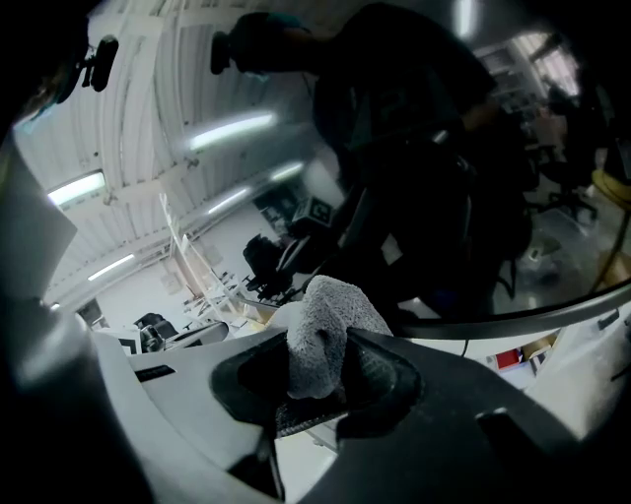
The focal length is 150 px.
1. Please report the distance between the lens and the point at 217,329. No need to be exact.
The point at 217,329 sits about 188 millimeters away.
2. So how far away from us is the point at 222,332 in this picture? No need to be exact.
About 193 millimeters.
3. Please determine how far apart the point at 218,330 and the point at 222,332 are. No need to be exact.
Best guess: 8 millimeters.
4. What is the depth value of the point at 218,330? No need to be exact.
Approximately 189 millimeters.
